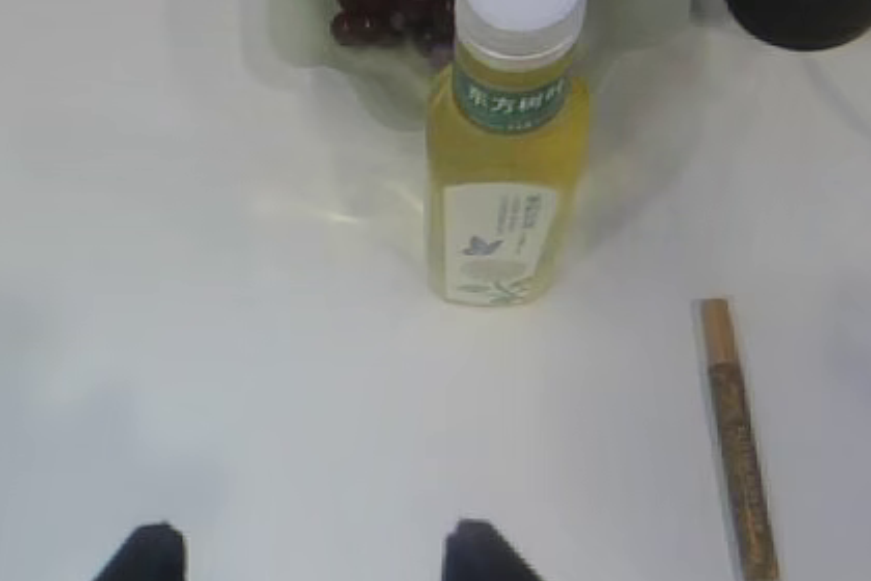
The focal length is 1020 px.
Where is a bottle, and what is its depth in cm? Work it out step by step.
Position in the image: (509, 111)
Endpoints: (428, 117), (587, 120)
Span in the image = √((587 - 428)² + (120 - 117)²) = 159 px
Physical span ≈ 5.8 cm
Depth = focal length × physical span / span in the image = 1020 × 5.8 / 159 = 37.2 cm
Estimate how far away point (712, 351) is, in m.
0.466
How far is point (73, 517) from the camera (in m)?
0.483
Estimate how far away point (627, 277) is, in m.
0.491
